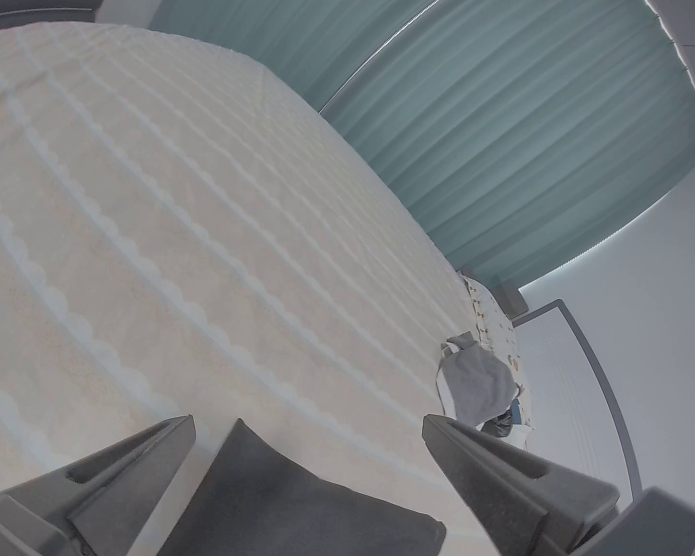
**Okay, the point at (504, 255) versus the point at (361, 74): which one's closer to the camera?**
the point at (361, 74)

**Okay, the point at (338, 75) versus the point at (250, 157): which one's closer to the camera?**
the point at (250, 157)

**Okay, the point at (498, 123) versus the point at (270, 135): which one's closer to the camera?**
the point at (270, 135)

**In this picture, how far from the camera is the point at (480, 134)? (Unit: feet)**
~4.1 ft

